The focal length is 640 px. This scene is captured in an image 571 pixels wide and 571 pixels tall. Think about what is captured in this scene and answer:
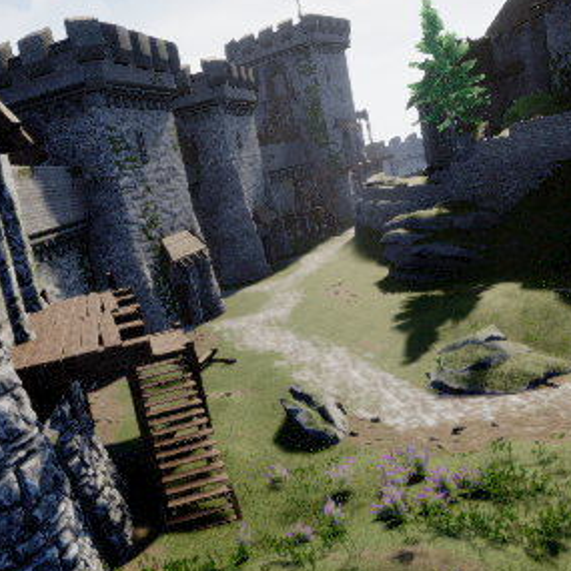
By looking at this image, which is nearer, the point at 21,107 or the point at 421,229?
the point at 21,107

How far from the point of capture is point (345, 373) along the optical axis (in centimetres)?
2583

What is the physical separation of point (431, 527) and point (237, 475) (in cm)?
692

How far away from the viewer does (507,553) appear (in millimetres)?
11727

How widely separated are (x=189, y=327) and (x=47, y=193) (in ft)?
49.9

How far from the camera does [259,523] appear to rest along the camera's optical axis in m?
15.7

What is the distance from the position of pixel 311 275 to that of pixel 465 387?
27076mm

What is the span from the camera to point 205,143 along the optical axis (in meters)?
50.4

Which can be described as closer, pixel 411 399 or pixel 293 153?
pixel 411 399

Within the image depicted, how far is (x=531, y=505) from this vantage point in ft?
44.7

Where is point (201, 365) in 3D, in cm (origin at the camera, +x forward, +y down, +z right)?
(2911, 367, -401)

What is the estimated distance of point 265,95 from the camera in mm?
76887

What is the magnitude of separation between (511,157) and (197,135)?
23679 mm

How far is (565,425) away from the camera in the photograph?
735 inches

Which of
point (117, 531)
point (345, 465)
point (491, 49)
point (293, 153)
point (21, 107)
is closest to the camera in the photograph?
point (117, 531)

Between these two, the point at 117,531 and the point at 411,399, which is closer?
the point at 117,531

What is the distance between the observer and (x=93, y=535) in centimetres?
1347

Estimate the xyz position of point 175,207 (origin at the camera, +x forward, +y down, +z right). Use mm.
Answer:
(38163, -4734, -6841)

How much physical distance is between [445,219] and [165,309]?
1727 cm

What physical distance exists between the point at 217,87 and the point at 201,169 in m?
6.38

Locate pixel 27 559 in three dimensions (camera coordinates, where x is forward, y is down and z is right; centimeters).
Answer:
(747, 339, -321)

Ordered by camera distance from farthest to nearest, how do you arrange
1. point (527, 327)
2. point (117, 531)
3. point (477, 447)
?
point (527, 327) → point (477, 447) → point (117, 531)

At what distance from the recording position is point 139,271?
105 feet
